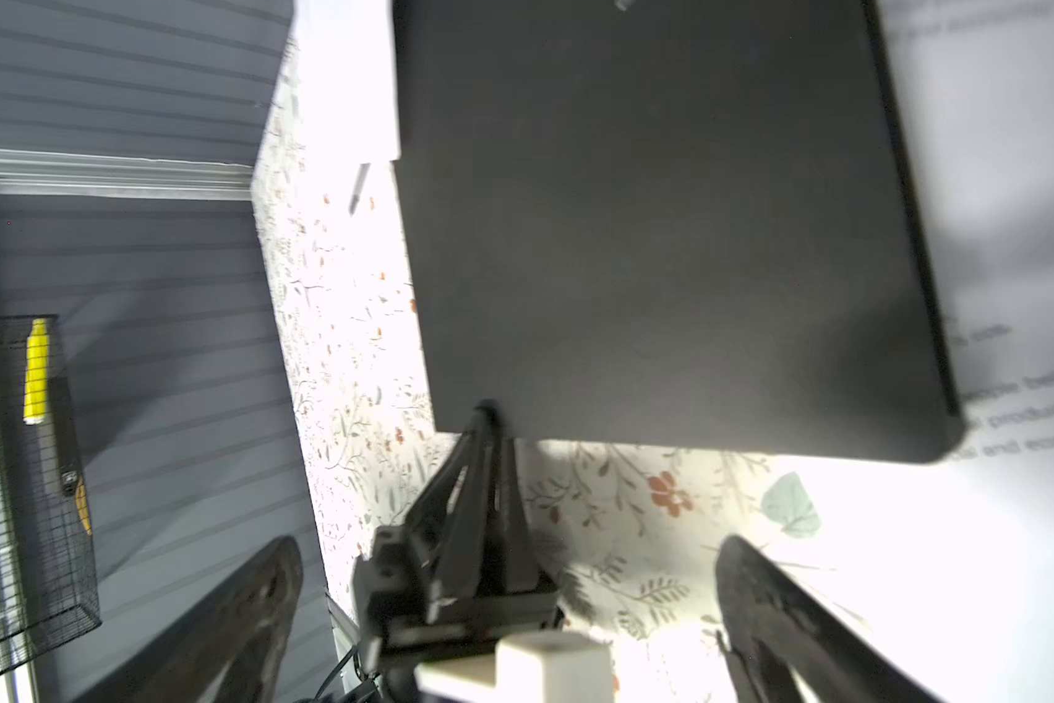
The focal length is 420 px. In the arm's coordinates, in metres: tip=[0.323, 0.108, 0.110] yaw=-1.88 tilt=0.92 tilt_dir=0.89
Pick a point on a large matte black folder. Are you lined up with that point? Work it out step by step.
Large matte black folder: at (674, 283)
Going straight down, the gripper lands at: (705, 437)
Gap right in the image ≈ -0.015 m
Gap up in the image ≈ 0.053 m
Image right, in the arm's axes = (cos(yaw), sin(yaw)) = (cos(-1.88), sin(-1.88)) = (-0.304, -0.953)
Image up, in the arm's axes = (-sin(yaw), cos(yaw)) = (0.953, -0.304)
Move = gap right × image right + gap up × image up = -0.015 × (-0.304, -0.953) + 0.053 × (0.953, -0.304) = (0.055, -0.002) m
Target = tip + move = (0.323, 0.108) + (0.055, -0.002) = (0.378, 0.106) m
Distance to move = √(0.055² + (-0.002)²) = 0.055 m
Lined up (within 0.02 m)? 0.055 ≥ 0.02, so no
